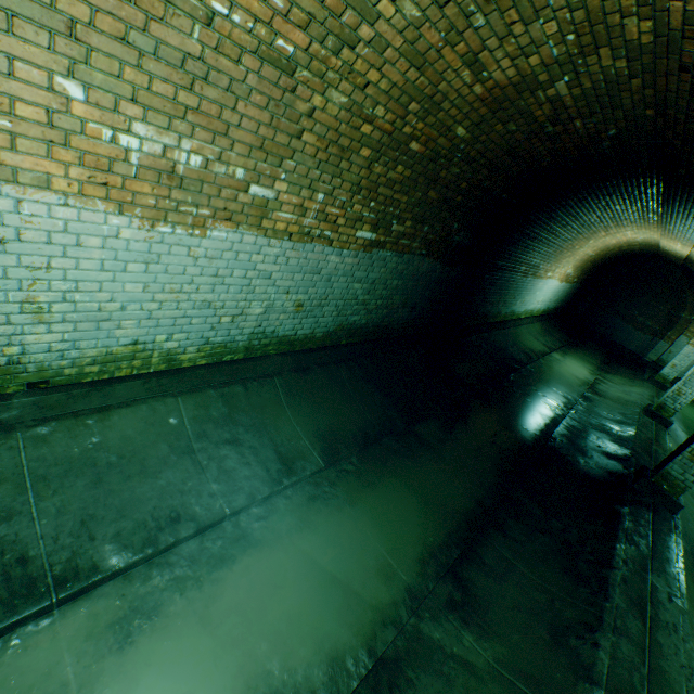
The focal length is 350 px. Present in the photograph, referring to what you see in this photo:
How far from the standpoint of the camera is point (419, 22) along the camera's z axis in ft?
8.04

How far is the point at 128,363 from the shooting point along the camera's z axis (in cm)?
330

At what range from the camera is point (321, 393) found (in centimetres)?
505

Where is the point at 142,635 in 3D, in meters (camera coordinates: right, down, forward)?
(-1.43, 2.02, 2.42)

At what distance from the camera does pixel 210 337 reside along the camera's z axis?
3.78m

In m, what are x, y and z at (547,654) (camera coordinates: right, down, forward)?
(1.79, 2.75, 3.11)

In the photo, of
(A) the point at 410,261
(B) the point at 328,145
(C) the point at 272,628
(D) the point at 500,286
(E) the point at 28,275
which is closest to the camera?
(E) the point at 28,275

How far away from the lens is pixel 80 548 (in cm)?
258

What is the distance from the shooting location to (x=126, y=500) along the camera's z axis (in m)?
2.95

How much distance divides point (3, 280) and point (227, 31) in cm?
215

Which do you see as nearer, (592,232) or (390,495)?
(390,495)

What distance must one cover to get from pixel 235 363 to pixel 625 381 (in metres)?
15.0

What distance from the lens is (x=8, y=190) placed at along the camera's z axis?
6.76ft

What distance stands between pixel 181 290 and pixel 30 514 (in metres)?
2.05

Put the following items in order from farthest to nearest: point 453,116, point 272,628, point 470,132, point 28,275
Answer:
point 470,132 > point 453,116 > point 272,628 > point 28,275

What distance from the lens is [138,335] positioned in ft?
10.5

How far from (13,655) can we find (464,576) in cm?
366

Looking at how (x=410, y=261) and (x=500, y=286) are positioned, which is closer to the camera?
(x=410, y=261)

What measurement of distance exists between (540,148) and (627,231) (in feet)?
28.2

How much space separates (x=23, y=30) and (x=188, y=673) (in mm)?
3863

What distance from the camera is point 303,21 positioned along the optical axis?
7.29 feet

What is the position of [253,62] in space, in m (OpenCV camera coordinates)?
(-0.63, -1.91, 2.32)

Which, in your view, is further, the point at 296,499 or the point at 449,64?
the point at 296,499
